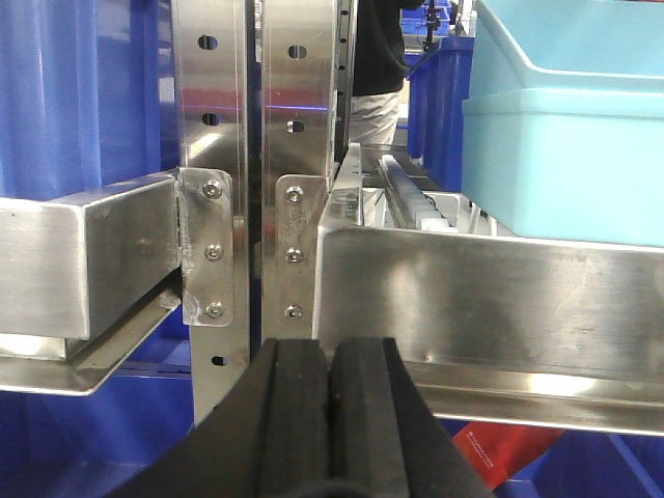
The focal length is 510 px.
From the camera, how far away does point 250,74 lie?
0.346 m

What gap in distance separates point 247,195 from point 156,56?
0.389 ft

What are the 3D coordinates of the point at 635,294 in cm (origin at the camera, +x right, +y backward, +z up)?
(15.3, -25.2, -3.3)

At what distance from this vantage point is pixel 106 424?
2.918 ft

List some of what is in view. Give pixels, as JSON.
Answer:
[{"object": "person", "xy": [377, 62]}]

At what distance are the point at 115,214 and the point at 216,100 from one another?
116 millimetres

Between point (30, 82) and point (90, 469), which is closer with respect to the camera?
point (30, 82)

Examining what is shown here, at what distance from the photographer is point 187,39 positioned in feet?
1.111

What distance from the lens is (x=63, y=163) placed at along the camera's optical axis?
11.22 inches

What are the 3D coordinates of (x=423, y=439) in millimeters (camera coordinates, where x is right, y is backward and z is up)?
(16, -80, -33)

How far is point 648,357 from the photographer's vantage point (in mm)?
257

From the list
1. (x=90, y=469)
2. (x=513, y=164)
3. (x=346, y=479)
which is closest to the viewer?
(x=346, y=479)

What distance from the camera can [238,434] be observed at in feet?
0.256

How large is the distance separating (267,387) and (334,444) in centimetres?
1.6

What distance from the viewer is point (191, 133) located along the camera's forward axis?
361 millimetres

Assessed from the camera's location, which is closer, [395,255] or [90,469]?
[395,255]

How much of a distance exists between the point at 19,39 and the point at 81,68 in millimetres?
37

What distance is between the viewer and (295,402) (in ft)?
0.290
